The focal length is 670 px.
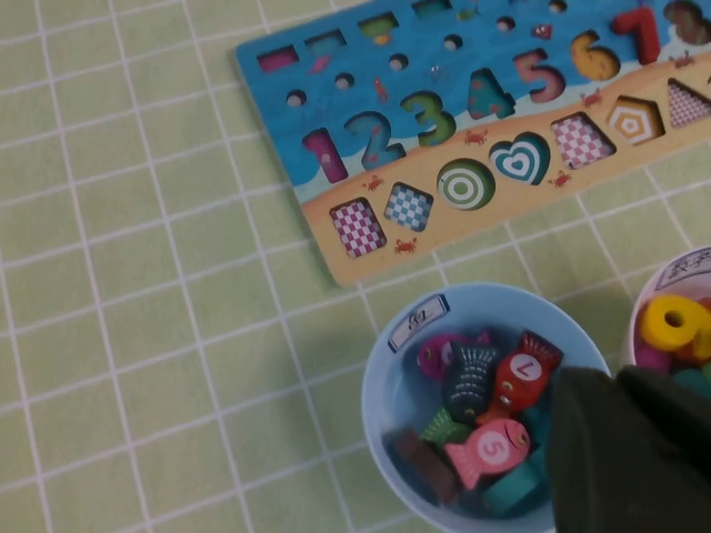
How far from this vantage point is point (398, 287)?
38.8 cm

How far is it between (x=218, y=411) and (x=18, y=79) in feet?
0.86

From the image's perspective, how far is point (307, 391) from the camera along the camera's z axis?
366 millimetres

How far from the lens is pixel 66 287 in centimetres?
39.0

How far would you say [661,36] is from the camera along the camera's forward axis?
45.3 cm

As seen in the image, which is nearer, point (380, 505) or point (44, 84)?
point (380, 505)

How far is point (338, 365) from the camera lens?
1.217ft

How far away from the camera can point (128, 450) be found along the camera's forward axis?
0.36 m

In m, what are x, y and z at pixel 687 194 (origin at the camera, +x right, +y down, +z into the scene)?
(0.198, -0.047, 0.409)

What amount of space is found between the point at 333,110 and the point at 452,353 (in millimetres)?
179

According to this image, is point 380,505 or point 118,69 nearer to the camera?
point 380,505

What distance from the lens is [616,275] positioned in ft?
1.28

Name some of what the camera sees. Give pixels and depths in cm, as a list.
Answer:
- bowl [383, 379]: 34.8 cm

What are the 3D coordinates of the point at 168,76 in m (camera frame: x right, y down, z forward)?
(-0.123, -0.129, 0.445)

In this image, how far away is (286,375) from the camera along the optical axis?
14.54 inches

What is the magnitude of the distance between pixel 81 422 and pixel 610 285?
11.83 inches

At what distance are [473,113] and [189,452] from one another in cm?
26.4

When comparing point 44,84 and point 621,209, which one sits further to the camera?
point 44,84
